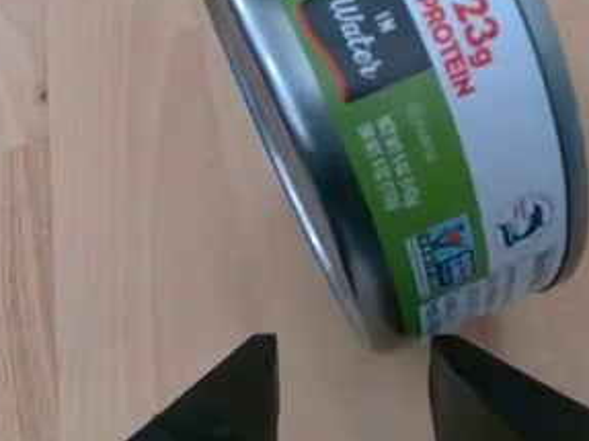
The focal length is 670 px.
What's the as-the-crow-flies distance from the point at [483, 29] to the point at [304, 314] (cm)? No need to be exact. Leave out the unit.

9

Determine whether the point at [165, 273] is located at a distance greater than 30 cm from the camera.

No

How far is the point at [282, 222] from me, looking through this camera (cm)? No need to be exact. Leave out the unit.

16

